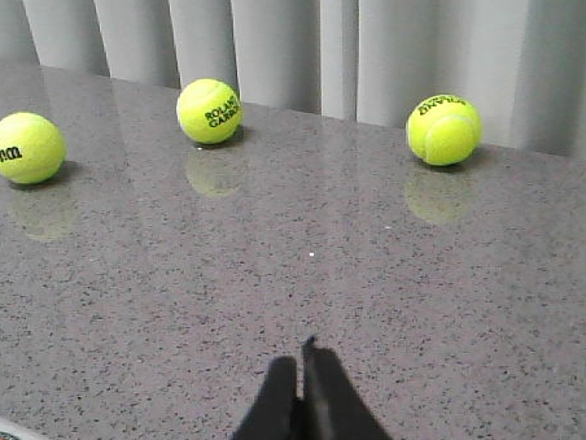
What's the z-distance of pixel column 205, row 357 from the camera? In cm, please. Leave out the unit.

40.4

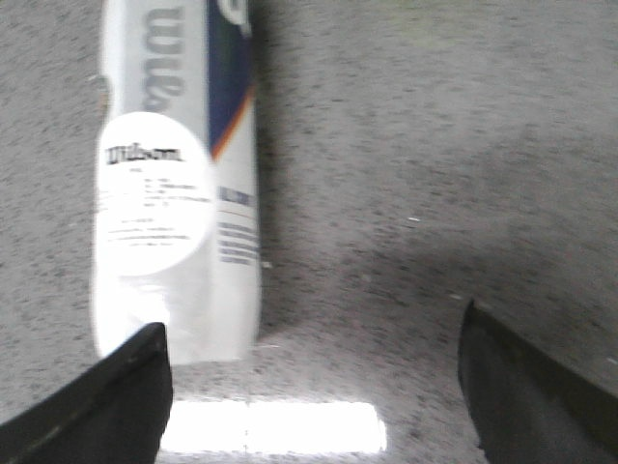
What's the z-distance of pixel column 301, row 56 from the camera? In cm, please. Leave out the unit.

28.6

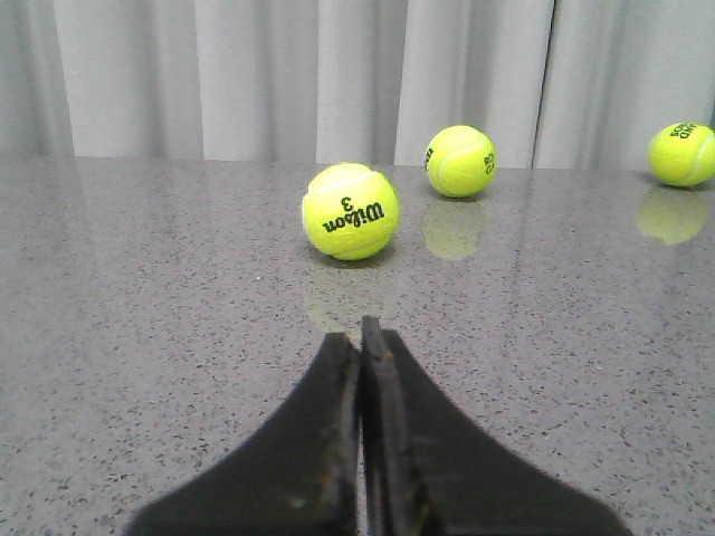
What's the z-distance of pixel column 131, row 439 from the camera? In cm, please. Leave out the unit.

23.4

